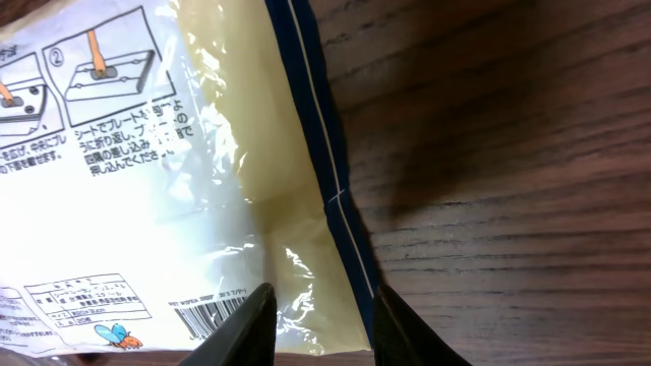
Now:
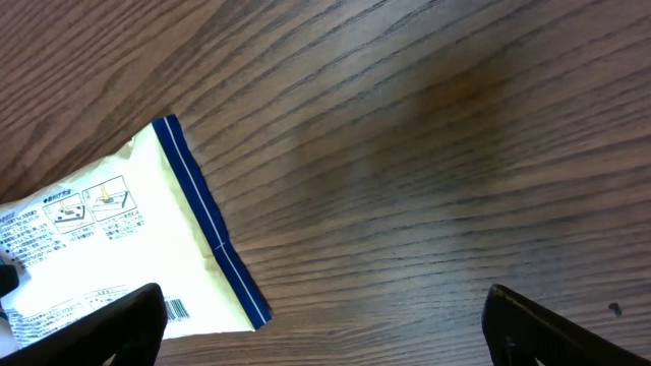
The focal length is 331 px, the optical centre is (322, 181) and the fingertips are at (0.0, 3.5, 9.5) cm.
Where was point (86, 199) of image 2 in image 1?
[53, 69]
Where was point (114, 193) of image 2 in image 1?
[120, 55]
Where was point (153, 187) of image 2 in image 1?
[221, 42]
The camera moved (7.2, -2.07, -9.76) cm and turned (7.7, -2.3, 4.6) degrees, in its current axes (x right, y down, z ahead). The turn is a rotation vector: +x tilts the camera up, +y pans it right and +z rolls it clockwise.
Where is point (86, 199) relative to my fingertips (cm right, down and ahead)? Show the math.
Same point in image 1: (53, 69)
Lens distortion: small
With the camera's turn undone = (53, 69) rotated by (-7.7, 2.3, -4.6) degrees = (76, 139)
Shift in y = 139 − 199 = -60 px
Pixels from centre = 139 − 181 = -42 px
Depth = (focal length × move down − pixels from centre × move ahead) ÷ shift = (331 × (-2.07) − (-42) × (-9.76)) ÷ (-60) = (-685.17 − 409.92) ÷ (-60) = -1095.09 ÷ (-60) = 18.3 cm
Right of the camera ≈ -13.2 cm
Down from the camera ≈ 1.0 cm
Offset = (right, down, depth) − fingertips = (-13.2, 1.0, 18.3) − (0.0, 3.5, 9.5) = (-13.2, -2.5, 8.8) cm
If I closed now, would that point be between the fingertips? no
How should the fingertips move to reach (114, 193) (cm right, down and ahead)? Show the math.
Same point in image 1: (120, 55)
Lens distortion: small
With the camera's turn undone = (120, 55) rotated by (-7.7, 2.3, -4.6) degrees = (138, 121)
Shift in y = 121 − 193 = -72 px
Pixels from centre = 121 − 181 = -60 px
Depth = (focal length × move down − pixels from centre × move ahead) ÷ shift = (331 × (-2.07) − (-60) × (-9.76)) ÷ (-72) = (-685.17 − 585.6) ÷ (-72) = -1270.77 ÷ (-72) = 17.6 cm
Right of the camera = (x − centre x) × depth ÷ focal length = (114 − 322) × 17.6 ÷ 331 = -11.1 cm
Down from the camera = (y − centre y) × depth ÷ focal length = (193 − 181) × 17.6 ÷ 331 = 0.6 cm
Offset = (right, down, depth) − fingertips = (-11.1, 0.6, 17.6) − (0.0, 3.5, 9.5) = (-11.1, -2.9, 8.1) cm
If I closed now, would that point be between the fingertips? no
